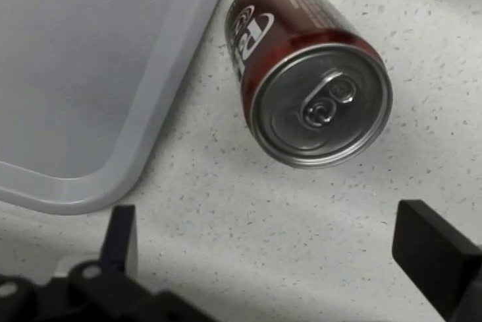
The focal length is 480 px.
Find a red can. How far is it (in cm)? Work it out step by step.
Position in the image: (305, 77)
Endpoints: (240, 85), (376, 51)
Size in pixels = sqrt((376 - 240)^2 + (85 - 51)^2) = 140 px
True size ≈ 5.1 cm
Depth = focal length * true size / size in pixels = 480 * 5.1 / 140 = 17.5 cm
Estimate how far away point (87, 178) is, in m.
0.326
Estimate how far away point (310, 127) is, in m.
0.190
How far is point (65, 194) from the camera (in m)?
0.326
